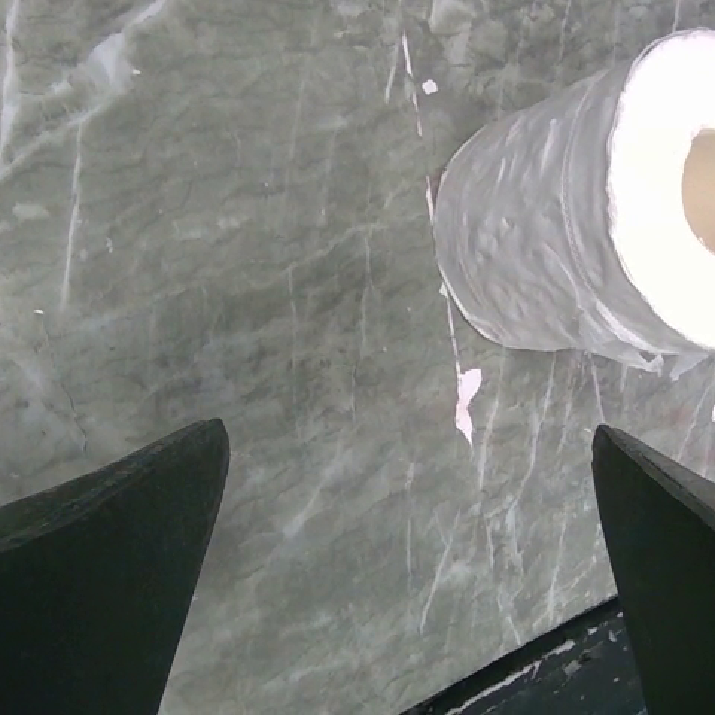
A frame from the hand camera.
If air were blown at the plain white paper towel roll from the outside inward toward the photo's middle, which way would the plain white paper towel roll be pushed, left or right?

left

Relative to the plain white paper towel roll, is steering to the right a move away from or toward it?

toward

